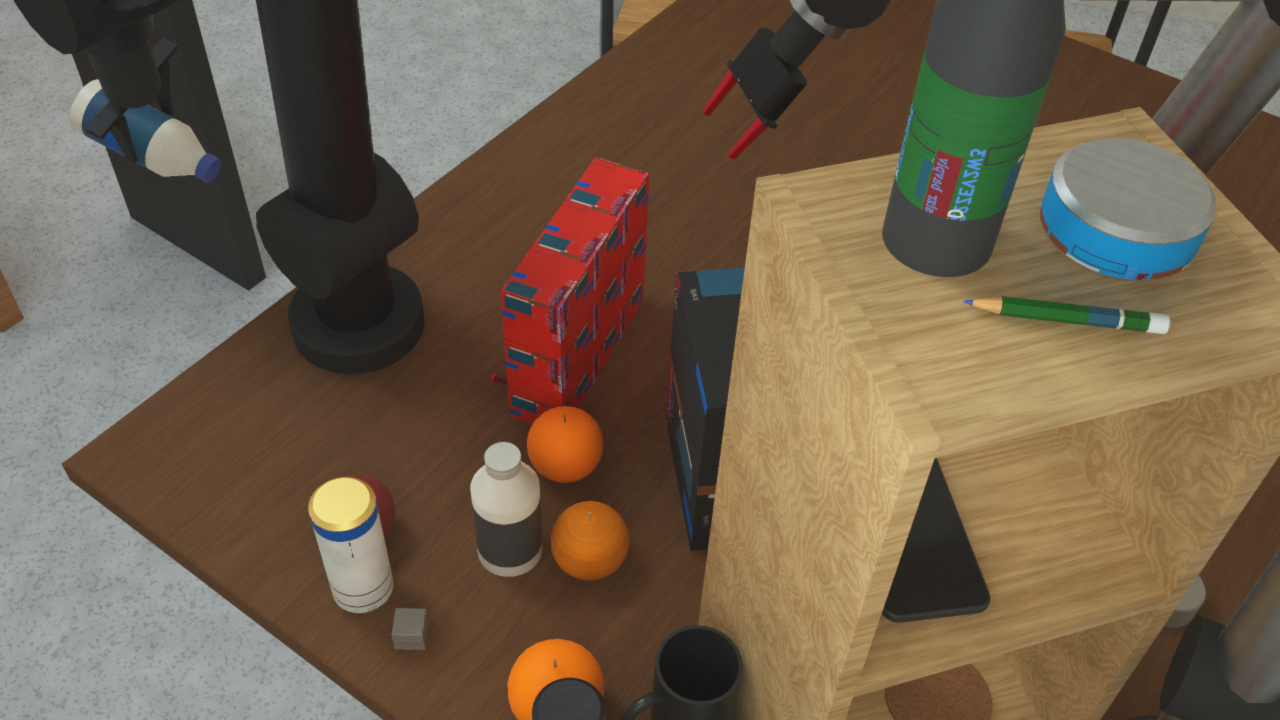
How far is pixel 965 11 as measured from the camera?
555 millimetres

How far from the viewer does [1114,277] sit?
2.145 feet

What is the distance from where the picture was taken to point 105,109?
1.26 metres

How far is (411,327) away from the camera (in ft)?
4.15

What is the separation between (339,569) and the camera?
102.4 centimetres

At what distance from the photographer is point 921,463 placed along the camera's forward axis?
59.2 centimetres

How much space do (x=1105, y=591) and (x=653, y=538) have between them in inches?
17.26

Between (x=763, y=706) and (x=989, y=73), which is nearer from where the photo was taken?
(x=989, y=73)

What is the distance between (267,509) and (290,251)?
0.24m

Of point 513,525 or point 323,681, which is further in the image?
point 323,681

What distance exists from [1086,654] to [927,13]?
42.58 inches

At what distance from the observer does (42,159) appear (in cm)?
270.1

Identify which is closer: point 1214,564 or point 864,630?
point 864,630

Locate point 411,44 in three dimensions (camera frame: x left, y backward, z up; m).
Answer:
(0.558, -3.034, 0.771)

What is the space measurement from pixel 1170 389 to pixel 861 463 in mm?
156

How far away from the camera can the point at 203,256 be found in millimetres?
2478

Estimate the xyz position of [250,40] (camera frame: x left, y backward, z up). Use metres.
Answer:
(0.949, -3.024, 0.778)
